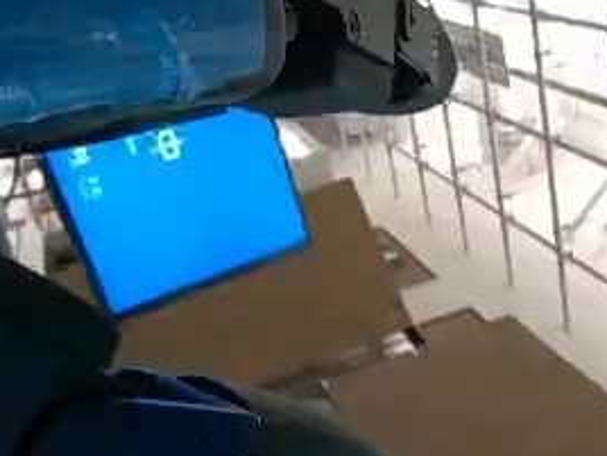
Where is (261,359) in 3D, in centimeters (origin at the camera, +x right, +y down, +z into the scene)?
(-16.6, 52.0, 350.3)

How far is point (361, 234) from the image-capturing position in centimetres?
383.2

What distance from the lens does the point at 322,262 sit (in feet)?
12.28

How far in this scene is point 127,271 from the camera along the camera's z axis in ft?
4.23

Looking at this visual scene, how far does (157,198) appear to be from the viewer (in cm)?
127.7

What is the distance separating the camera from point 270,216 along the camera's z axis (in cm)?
133.6

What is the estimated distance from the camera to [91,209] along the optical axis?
125.2 cm

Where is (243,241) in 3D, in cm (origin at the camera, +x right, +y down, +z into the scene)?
(-9.0, 2.1, 133.1)

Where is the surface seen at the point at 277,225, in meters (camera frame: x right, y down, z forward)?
(-0.040, -0.003, 1.342)

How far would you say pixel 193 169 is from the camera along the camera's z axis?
1.28m

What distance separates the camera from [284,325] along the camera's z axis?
11.762 feet

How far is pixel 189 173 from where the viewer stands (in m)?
1.28
